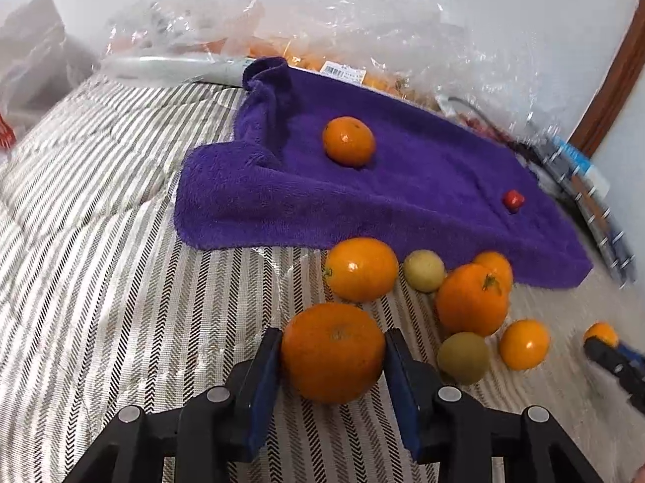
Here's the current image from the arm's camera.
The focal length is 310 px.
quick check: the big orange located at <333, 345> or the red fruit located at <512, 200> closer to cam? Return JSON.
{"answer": "big orange"}

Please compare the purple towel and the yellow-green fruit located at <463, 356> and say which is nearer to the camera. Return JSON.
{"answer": "yellow-green fruit"}

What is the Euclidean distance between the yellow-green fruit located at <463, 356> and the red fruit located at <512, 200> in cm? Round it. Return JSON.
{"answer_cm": 22}

